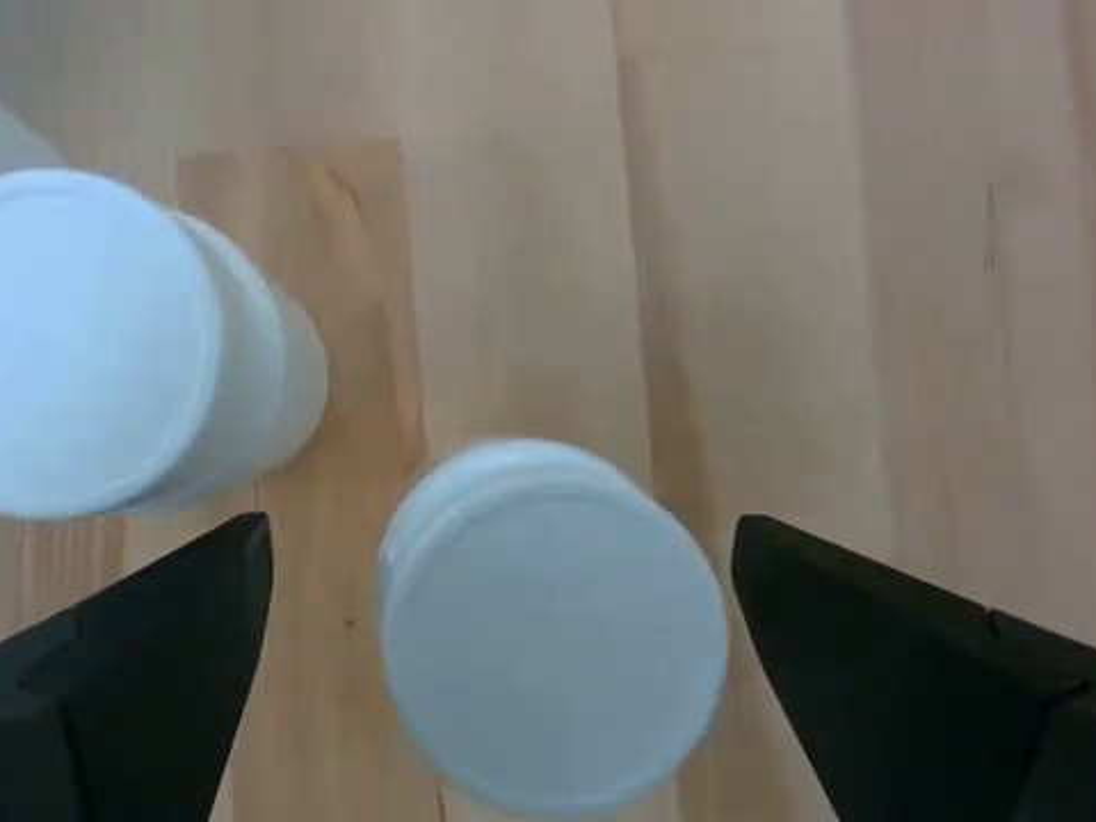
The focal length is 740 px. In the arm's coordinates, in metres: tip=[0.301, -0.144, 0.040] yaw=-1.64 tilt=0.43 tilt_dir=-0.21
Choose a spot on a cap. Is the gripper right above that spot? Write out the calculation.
Cap: at (46, 334)
Going straight down, the gripper lands at: (509, 552)
Error right in the image ≈ -0.052 m
Error up in the image ≈ 0.024 m
Image right, in the arm's axes = (cos(yaw), sin(yaw)) = (cos(-1.64), sin(-1.64)) = (-0.069, -0.998)
Image up, in the arm's axes = (-sin(yaw), cos(yaw)) = (0.998, -0.069)
Move = error right · image right + error up · image up = -0.052 · (-0.069, -0.998) + 0.024 · (0.998, -0.069) = (0.028, 0.050) m
Goal = tip + move = (0.301, -0.144) + (0.028, 0.050) = (0.329, -0.094) m
Length of the move = √(0.028² + 0.050²) = 0.057 m
Lined up (within 0.02 m)? 0.057 ≥ 0.02, so no
